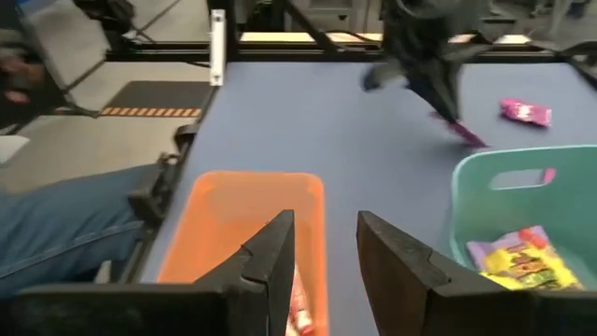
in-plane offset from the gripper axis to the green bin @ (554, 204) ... Right by 233 mm / down by 77 mm.
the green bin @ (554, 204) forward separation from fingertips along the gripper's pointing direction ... 161 mm.
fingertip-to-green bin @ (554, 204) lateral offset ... Right by 233 mm.
